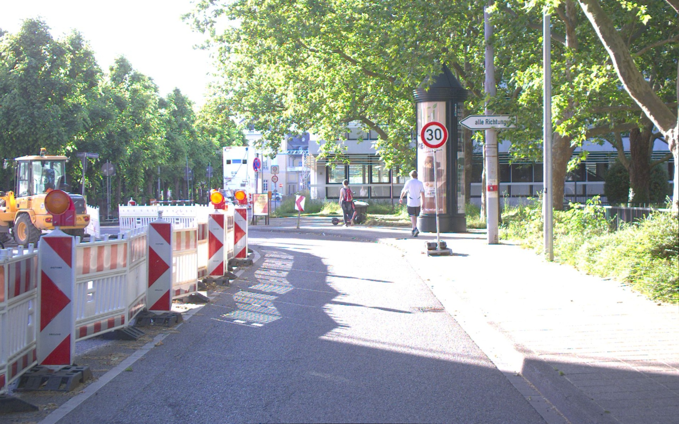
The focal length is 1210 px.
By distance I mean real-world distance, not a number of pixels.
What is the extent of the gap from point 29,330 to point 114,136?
56.5m

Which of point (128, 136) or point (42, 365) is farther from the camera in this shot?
point (128, 136)

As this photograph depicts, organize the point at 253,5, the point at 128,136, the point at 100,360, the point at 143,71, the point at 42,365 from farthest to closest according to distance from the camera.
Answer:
the point at 143,71 > the point at 128,136 > the point at 253,5 > the point at 100,360 > the point at 42,365

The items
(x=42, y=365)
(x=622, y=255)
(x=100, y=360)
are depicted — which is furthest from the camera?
(x=622, y=255)

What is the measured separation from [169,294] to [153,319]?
409 mm

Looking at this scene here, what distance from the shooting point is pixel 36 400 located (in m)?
8.88

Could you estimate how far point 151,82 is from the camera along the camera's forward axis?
77711 millimetres

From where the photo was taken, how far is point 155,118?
76083 mm

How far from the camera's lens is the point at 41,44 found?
55870mm

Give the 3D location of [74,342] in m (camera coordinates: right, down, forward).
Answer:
(-2.06, 1.05, 9.49)

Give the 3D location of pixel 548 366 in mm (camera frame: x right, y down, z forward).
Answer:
(1778, 1331, 10217)

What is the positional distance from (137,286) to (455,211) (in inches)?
975

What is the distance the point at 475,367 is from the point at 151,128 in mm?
61948

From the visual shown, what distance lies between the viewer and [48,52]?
55431 mm

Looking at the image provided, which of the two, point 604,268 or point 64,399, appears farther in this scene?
point 604,268

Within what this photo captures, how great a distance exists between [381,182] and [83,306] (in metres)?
66.8

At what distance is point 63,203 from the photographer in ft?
116

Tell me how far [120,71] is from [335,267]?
54945 millimetres

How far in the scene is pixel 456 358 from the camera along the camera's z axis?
1157 centimetres

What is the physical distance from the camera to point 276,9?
36.5m

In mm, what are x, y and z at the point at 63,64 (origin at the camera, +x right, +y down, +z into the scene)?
(-12868, -6684, 57031)

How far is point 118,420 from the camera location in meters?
8.23
